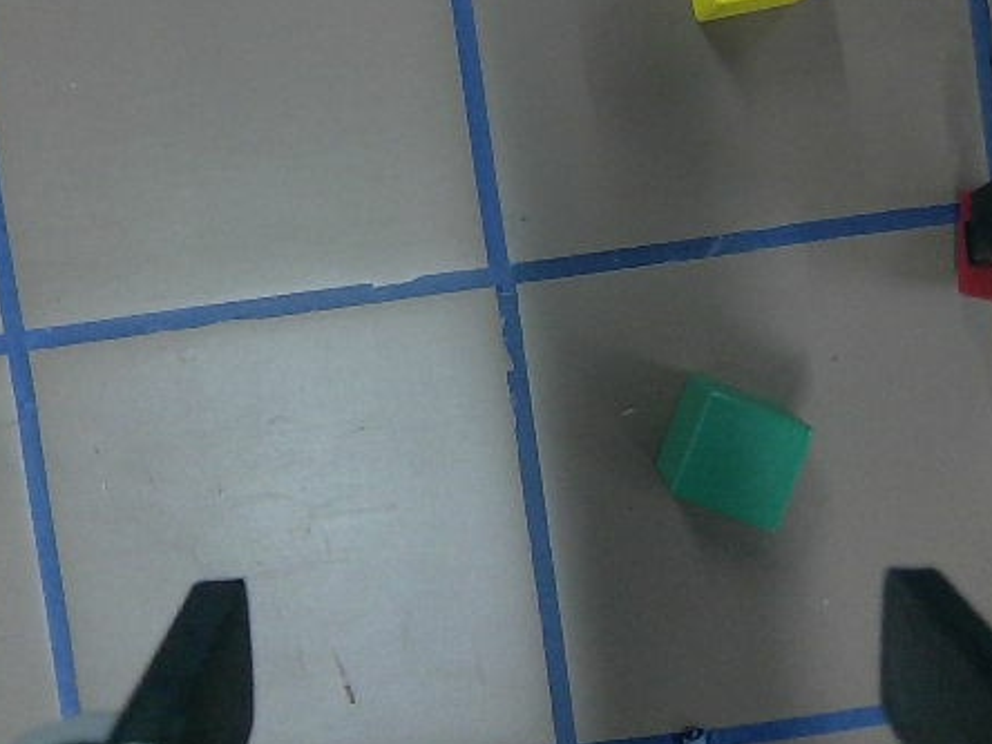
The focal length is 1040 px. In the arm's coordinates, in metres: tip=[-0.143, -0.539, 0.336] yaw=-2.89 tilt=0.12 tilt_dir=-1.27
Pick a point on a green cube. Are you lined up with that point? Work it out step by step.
Green cube: pixel (731, 454)
Where the gripper would land: (514, 352)
Error right in the picture ≈ 0.092 m
Error up in the picture ≈ -0.040 m
Picture right, in the arm's axes = (cos(yaw), sin(yaw)) = (cos(-2.89), sin(-2.89)) = (-0.969, -0.249)
Picture up, in the arm's axes = (-sin(yaw), cos(yaw)) = (0.249, -0.969)
Move = error right · picture right + error up · picture up = 0.092 · (-0.969, -0.249) + (-0.040) · (0.249, -0.969) = (-0.099, 0.016) m
New position = tip + move = (-0.143, -0.539) + (-0.099, 0.016) = (-0.242, -0.523) m
Length of the move = √((-0.099)² + 0.016²) = 0.100 m
Lined up (within 0.02 m)? 0.100 ≥ 0.02, so no
